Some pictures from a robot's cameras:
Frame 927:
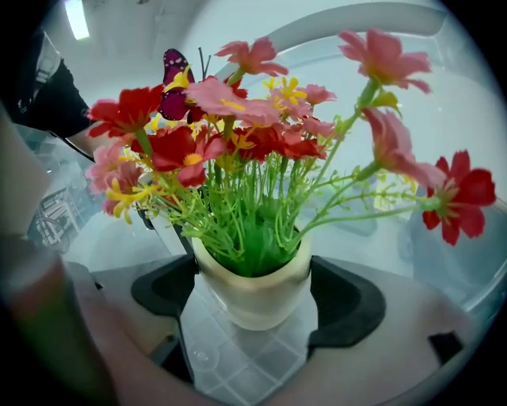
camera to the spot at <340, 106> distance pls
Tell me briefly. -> 0.356 m or so.
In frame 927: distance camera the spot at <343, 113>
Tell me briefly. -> I'd estimate 0.361 m.
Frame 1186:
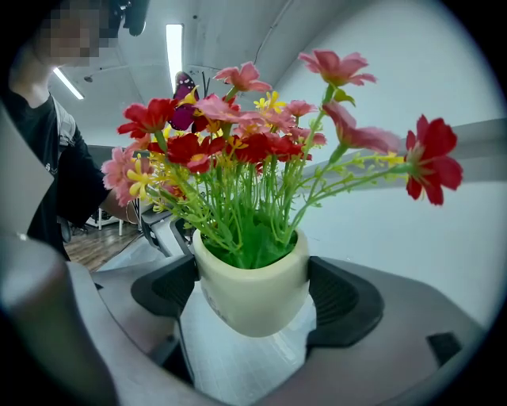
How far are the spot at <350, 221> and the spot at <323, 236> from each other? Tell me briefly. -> Approximately 0.212 m.
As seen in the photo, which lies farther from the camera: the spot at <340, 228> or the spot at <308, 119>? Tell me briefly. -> The spot at <308, 119>, I'd say.
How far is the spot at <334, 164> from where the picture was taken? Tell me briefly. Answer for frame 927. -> Somewhere near 0.471 m.
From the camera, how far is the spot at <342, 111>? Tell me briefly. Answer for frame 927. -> It's about 0.360 m away.
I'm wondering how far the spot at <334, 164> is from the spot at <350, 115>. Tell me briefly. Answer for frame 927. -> It's about 0.228 m.
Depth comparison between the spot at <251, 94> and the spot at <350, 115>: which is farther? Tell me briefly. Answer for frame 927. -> The spot at <251, 94> sits farther back.
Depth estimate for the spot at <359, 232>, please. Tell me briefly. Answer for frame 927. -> Roughly 0.197 m from the viewpoint.
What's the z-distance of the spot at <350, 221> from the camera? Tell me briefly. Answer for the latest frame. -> 0.560 m.
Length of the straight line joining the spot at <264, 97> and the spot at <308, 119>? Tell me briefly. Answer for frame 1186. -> 1.520 m
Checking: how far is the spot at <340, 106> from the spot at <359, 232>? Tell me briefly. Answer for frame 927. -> About 0.505 m.
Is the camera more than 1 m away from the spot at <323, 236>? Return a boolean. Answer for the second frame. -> False
